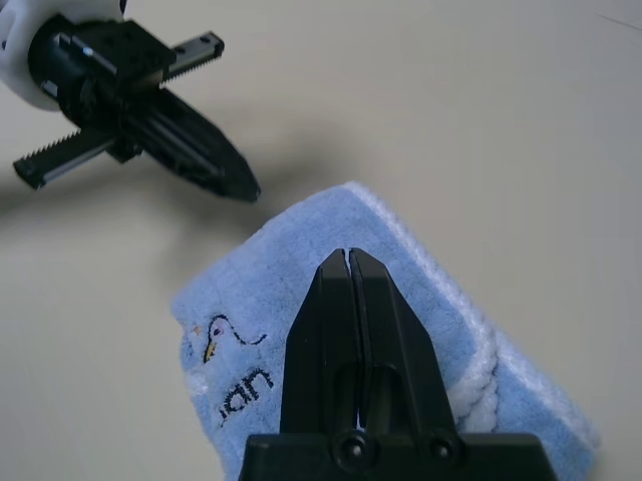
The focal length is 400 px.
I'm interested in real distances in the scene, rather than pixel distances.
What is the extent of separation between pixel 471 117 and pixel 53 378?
315mm

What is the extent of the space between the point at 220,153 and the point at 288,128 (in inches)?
4.14

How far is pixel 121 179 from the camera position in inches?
11.92

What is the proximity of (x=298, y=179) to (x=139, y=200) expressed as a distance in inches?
4.66

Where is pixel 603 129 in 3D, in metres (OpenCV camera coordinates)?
(0.189, -0.072, 0.256)

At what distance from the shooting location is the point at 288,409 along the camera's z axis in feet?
0.24

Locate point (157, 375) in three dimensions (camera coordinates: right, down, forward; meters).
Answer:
(-0.088, 0.076, 0.221)

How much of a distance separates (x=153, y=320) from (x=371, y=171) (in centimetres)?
16.9

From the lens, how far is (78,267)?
26.5 cm

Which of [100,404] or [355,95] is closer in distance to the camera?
[100,404]

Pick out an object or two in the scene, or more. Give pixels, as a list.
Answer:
- towel [300, 301]

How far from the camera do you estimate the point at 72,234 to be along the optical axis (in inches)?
11.06

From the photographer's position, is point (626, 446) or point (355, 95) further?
point (355, 95)

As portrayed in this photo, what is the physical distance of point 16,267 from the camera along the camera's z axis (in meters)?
0.27

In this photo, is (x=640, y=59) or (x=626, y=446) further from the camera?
(x=640, y=59)

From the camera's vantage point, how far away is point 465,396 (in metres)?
0.15

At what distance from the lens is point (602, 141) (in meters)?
0.25

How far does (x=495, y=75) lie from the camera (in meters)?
0.29
